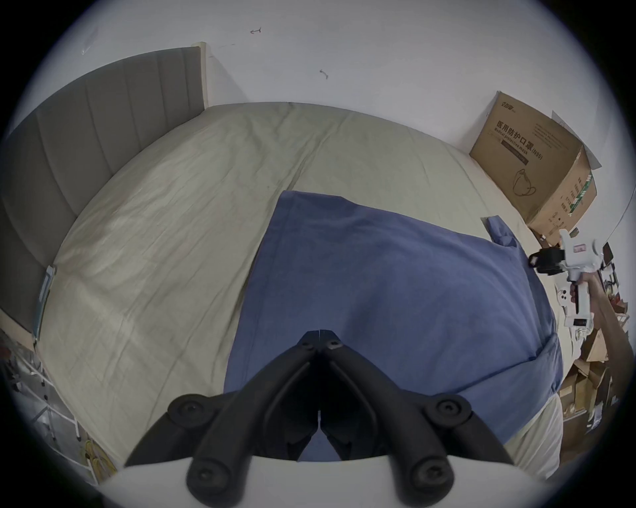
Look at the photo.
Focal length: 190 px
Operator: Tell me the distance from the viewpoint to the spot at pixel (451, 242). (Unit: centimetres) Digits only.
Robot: 25.9
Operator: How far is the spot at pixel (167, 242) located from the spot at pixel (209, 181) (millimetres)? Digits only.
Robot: 134
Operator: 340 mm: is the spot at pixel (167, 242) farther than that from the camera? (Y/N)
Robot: N
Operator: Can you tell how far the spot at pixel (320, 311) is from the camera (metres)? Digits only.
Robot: 0.172
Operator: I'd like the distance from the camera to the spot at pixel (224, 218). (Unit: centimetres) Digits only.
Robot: 22.5
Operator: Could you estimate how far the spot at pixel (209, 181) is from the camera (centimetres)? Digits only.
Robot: 26.9
